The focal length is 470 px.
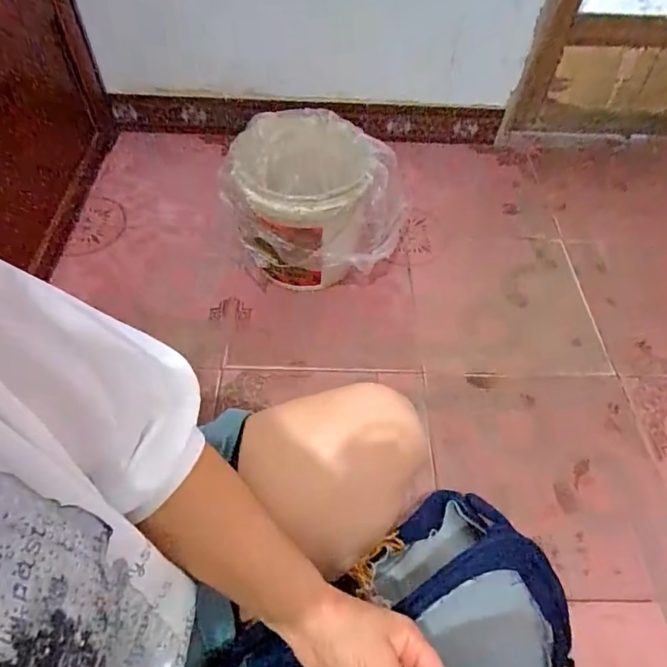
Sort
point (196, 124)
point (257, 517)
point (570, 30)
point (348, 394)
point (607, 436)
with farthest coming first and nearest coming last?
point (196, 124), point (570, 30), point (607, 436), point (348, 394), point (257, 517)

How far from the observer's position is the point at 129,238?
113.2cm

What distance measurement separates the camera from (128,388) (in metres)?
0.32

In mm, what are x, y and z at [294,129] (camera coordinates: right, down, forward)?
(-84, -437, 1004)

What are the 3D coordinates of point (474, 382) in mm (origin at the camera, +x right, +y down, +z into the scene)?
(289, 99, 955)

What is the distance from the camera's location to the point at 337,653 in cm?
33.9

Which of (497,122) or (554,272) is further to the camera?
(497,122)

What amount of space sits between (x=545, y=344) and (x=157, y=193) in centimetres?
106.1

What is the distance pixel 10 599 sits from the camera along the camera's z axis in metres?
0.21

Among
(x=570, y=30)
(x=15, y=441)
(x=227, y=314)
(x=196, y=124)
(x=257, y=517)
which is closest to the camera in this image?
(x=15, y=441)

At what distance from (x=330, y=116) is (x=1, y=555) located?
961mm

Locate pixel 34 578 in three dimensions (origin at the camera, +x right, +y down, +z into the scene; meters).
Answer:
(-0.145, 0.119, 0.227)

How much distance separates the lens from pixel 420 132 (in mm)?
1424

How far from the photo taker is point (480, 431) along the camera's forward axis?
909 mm

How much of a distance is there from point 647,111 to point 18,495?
6.041ft

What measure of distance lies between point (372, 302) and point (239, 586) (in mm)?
786

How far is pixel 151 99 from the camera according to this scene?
139.8cm

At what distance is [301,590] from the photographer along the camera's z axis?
0.35 m

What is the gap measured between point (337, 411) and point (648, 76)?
1.50m

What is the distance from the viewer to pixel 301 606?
347mm

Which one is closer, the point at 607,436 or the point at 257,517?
the point at 257,517

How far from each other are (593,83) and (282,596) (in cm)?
158.1

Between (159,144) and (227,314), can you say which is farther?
(159,144)
